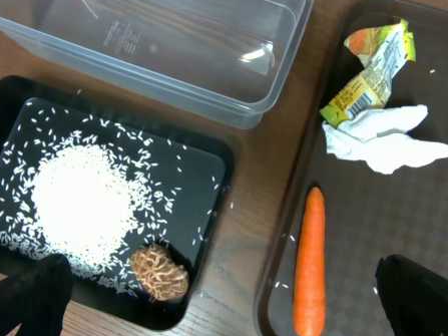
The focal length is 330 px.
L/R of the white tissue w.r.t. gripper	Right.
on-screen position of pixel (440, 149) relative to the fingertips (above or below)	Above.
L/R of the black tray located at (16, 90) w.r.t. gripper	Left.
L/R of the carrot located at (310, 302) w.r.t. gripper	Right.
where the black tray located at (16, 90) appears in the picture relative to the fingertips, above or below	Above.
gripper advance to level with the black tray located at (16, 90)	28.7 cm.
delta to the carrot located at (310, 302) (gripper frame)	Right by 7.7 cm / down by 18.1 cm / forward by 14.0 cm.
